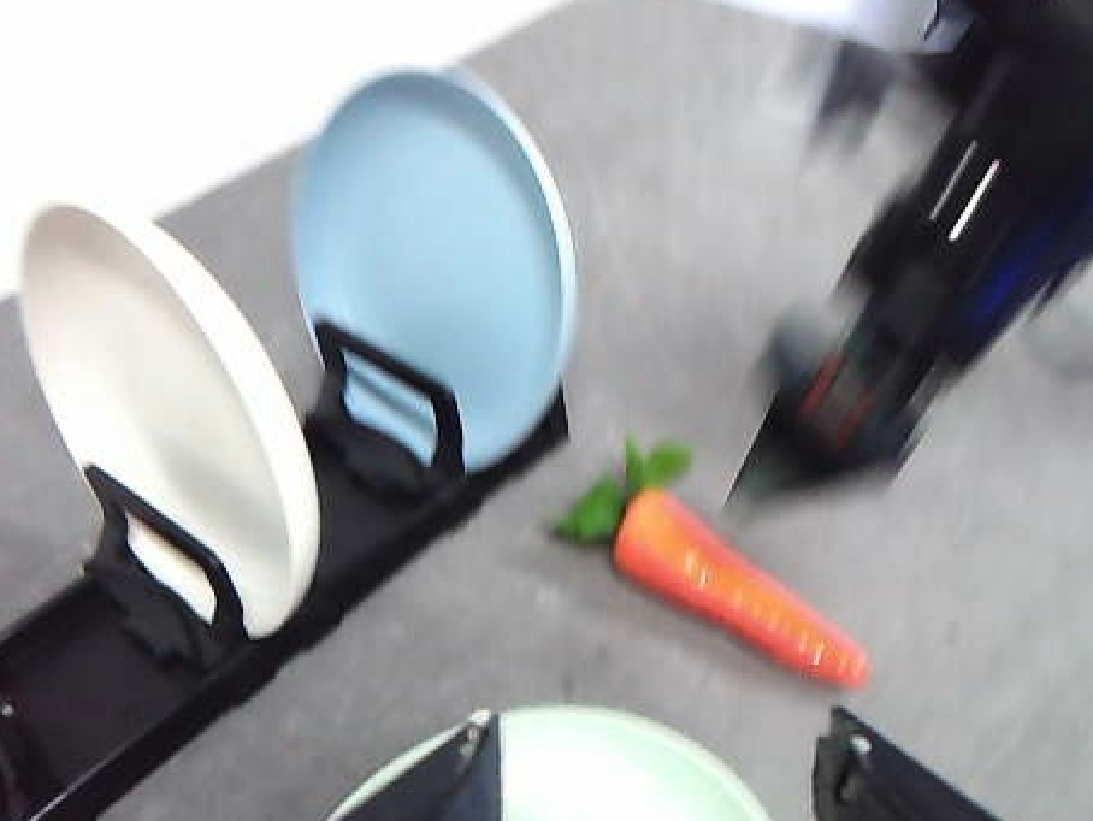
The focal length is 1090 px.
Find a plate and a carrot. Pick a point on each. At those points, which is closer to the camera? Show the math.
Plate: at (434, 249), depth ≈ 58.7 cm
Carrot: at (670, 550), depth ≈ 53.0 cm
Compare the depths: 53.0 < 58.7
Closer: carrot
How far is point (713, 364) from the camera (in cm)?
67.3
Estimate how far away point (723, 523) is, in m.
0.58
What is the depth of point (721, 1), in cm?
102.6
